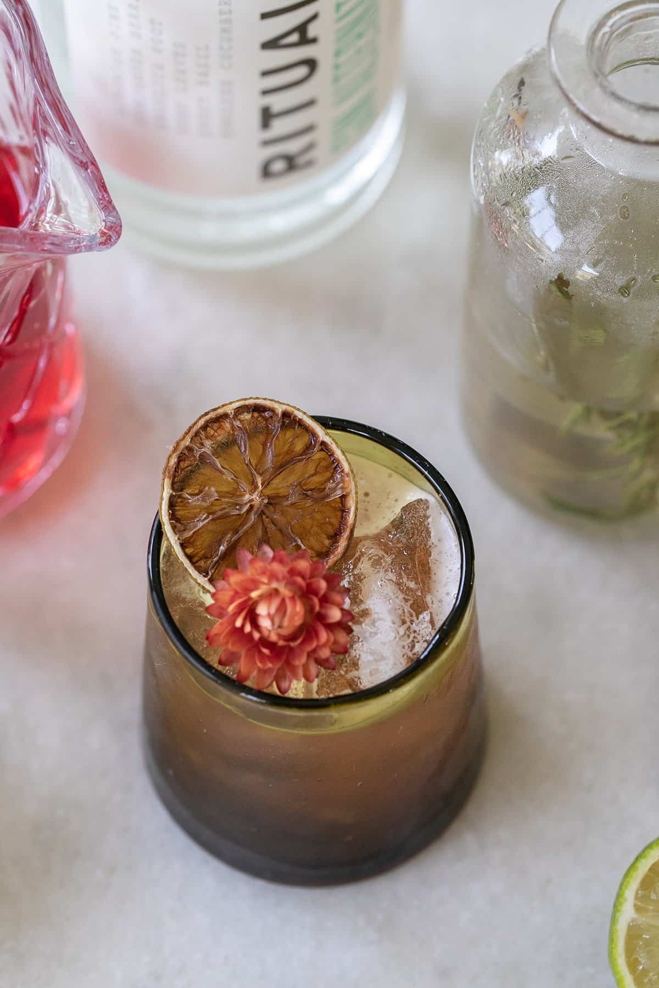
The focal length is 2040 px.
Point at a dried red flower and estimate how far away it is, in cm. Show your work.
Pixel: (280, 618)
Edges: (212, 599), (347, 636)
Size in the image = √((347 − 212)² + (636 − 599)²) = 140 px
Actual size ≈ 3.1 cm
Depth = focal length × actual size / size in the image = 2040 × 3.1 / 140 = 45.2 cm
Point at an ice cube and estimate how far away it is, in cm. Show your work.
Pixel: (394, 597)
Edges: (355, 690), (432, 502)
Size in the image = √((432 − 355)² + (690 − 502)²) = 203 px
Actual size ≈ 4.9 cm
Depth = focal length × actual size / size in the image = 2040 × 4.9 / 203 = 49.2 cm
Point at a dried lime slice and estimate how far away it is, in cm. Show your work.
Pixel: (255, 487)
Edges: (160, 503), (352, 473)
Size in the image = √((352 − 160)² + (503 − 473)²) = 194 px
Actual size ≈ 4.6 cm
Depth = focal length × actual size / size in the image = 2040 × 4.6 / 194 = 48.4 cm
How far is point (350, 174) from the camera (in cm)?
63.1
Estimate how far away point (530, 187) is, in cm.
51.5
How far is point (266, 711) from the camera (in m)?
0.463
